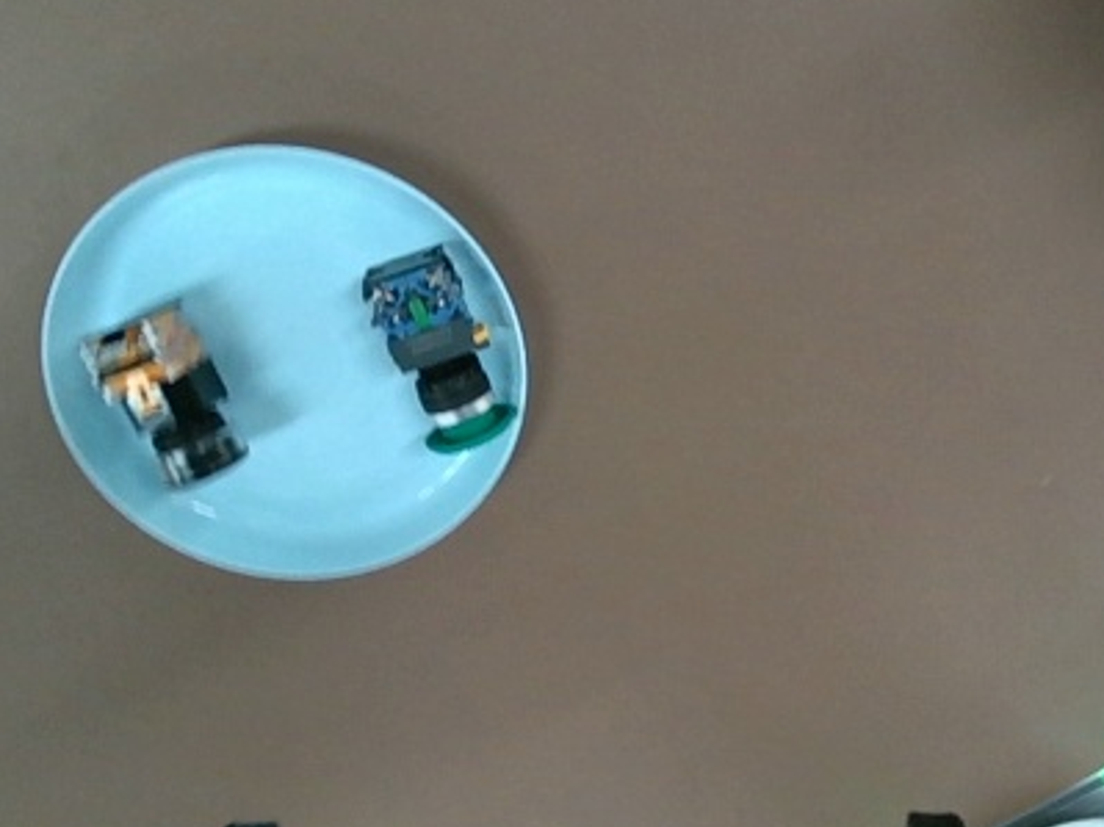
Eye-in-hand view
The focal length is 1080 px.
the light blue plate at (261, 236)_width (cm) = 18.4
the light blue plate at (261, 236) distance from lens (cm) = 41.7
